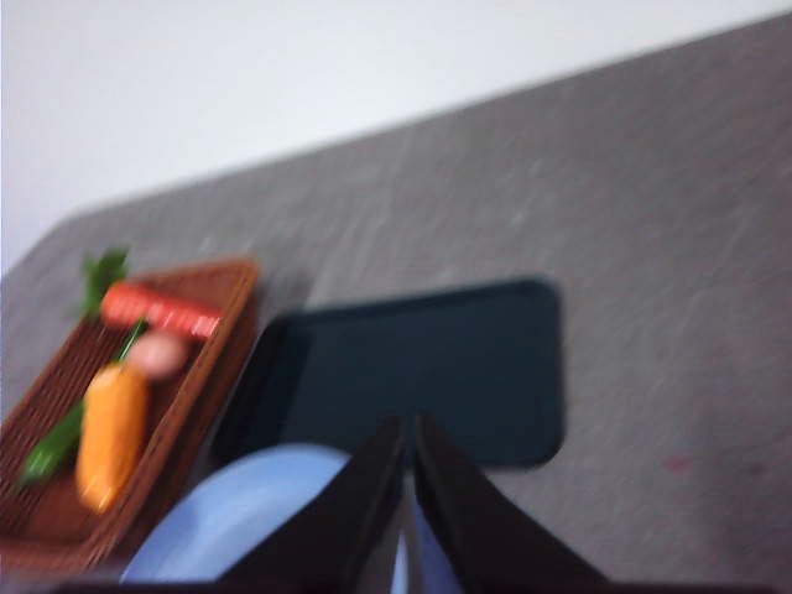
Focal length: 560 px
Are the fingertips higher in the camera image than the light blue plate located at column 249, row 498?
Yes.

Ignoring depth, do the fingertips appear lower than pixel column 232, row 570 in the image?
No.

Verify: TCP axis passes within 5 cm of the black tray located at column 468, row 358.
No

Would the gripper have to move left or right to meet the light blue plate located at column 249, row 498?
My answer: left.

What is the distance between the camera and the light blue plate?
The depth is 38.9 cm.

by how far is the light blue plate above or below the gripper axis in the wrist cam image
Move 20.0 cm down.

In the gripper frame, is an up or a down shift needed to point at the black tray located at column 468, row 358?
It's down.

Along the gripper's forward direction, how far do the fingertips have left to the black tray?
25.8 cm along the approach axis.

